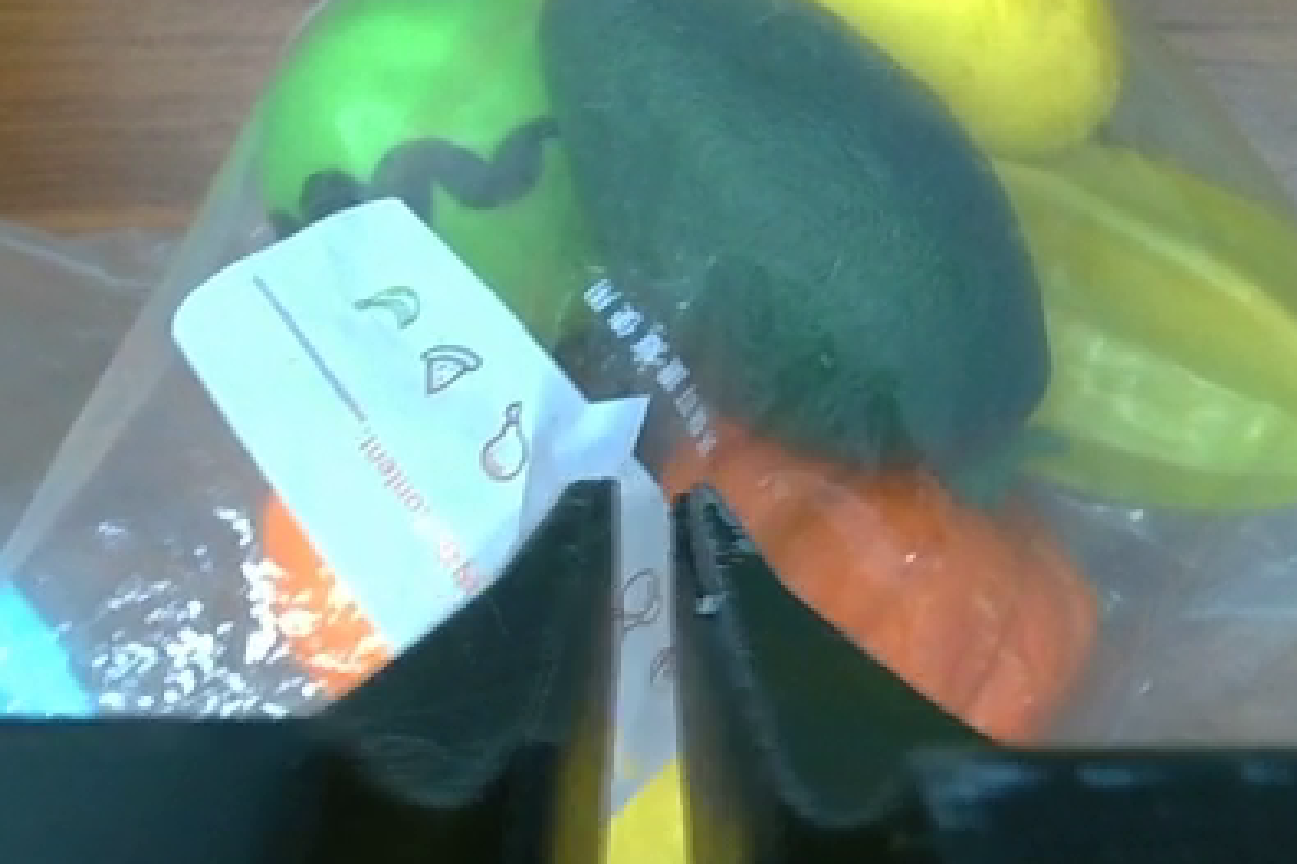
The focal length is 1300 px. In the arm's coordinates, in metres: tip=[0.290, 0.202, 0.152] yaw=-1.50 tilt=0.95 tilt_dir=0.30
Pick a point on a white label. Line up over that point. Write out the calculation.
White label: pixel (402, 412)
Where the gripper would land: (832, 459)
Error right in the image: about -0.038 m
Error up in the image: about 0.011 m
Image right, in the arm's axes = (cos(yaw), sin(yaw)) = (cos(-1.50), sin(-1.50)) = (0.071, -0.997)
Image up, in the arm's axes = (-sin(yaw), cos(yaw)) = (0.997, 0.071)
Move = error right * image right + error up * image up = -0.038 * (0.071, -0.997) + 0.011 * (0.997, 0.071) = (0.008, 0.039) m
New position = tip + move = (0.290, 0.202) + (0.008, 0.039) = (0.298, 0.241) m
Length of the move = sqrt(0.008^2 + 0.039^2) = 0.040 m
Lined up to begin with (within 0.02 m)? 0.040 >= 0.02, so no
